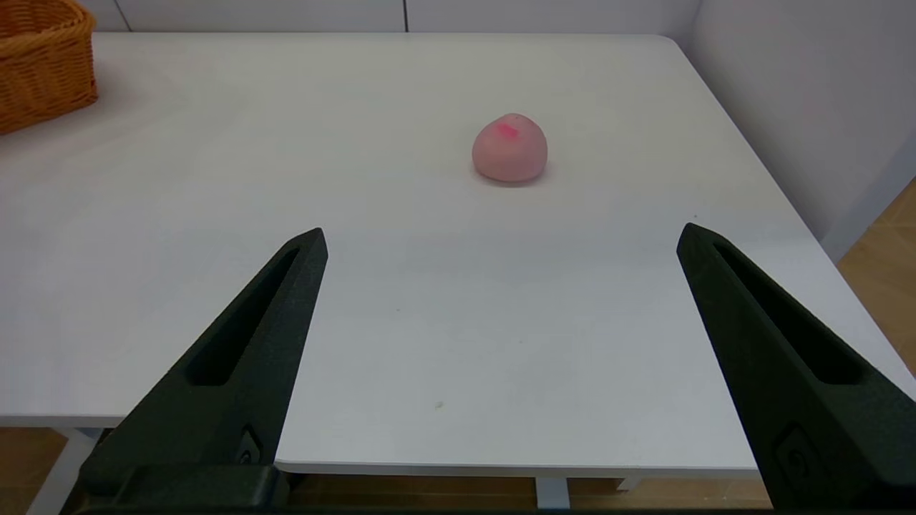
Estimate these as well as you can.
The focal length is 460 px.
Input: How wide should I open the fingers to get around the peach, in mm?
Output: 62 mm
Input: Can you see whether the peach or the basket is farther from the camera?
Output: the basket
